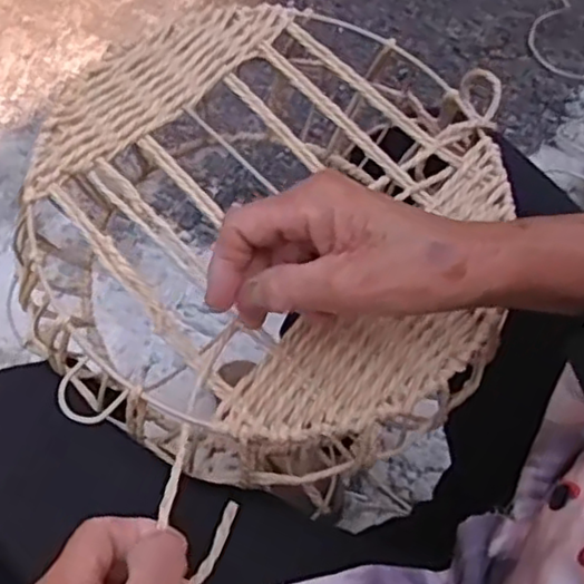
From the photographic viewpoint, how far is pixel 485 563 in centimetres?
36.6

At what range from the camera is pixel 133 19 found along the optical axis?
148.7 centimetres

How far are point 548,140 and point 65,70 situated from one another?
2.883ft

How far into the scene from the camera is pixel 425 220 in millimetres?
342

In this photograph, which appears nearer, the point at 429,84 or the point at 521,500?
the point at 521,500

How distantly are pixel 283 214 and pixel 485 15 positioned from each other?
1305 mm

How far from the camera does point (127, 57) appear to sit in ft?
1.539

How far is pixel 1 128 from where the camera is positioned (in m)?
1.286

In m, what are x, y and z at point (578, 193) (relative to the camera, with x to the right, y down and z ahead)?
(0.440, -0.151, 1.154)

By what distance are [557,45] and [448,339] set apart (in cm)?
117.4

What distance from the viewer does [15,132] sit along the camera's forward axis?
1.279 metres

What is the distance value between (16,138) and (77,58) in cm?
23.5

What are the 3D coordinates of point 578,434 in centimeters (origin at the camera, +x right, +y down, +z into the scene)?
(15.7, 7.7, 41.3)

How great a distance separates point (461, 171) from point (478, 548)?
22.4 centimetres

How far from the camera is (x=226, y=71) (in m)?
0.477

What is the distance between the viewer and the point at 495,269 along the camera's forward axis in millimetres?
333

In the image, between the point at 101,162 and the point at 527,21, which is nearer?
the point at 101,162

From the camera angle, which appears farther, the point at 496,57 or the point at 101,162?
the point at 496,57

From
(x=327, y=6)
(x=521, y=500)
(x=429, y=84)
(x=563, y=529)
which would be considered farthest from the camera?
(x=327, y=6)

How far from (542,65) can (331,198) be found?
1193 mm

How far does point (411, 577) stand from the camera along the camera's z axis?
387 mm

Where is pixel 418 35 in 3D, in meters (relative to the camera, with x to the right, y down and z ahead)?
(0.242, -0.491, 1.431)

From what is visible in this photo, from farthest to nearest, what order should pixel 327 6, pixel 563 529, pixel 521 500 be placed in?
pixel 327 6
pixel 521 500
pixel 563 529
